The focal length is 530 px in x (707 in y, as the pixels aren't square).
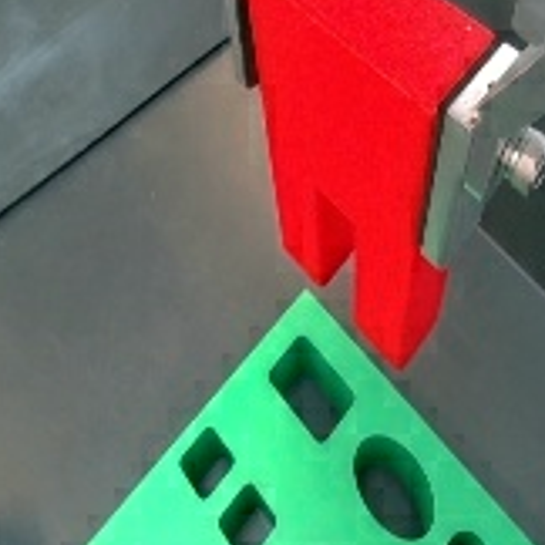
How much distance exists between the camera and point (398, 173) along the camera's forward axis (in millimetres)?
126

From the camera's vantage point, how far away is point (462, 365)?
0.40 meters

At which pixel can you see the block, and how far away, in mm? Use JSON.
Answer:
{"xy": [354, 122], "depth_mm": 130}

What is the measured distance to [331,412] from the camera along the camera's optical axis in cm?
39.3

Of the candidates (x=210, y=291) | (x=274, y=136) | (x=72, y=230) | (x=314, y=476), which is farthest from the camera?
(x=72, y=230)

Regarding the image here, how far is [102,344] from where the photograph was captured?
0.44 metres

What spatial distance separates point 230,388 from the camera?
36.1 cm

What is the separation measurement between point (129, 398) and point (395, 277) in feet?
1.02

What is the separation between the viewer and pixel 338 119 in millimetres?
135

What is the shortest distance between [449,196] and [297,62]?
4.9 centimetres

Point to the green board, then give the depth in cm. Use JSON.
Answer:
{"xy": [321, 539], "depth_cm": 31.6}

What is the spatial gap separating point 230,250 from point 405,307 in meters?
0.32

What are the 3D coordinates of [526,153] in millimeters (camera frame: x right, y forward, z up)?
(54, 106, 19)

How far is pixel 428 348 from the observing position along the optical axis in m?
0.41

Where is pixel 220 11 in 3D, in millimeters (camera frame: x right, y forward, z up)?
(-56, 571, 214)

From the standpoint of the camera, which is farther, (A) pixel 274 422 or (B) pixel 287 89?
(A) pixel 274 422

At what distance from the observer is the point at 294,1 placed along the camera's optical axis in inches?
4.97

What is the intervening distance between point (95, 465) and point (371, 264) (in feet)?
1.00

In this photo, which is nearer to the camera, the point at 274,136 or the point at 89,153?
the point at 274,136
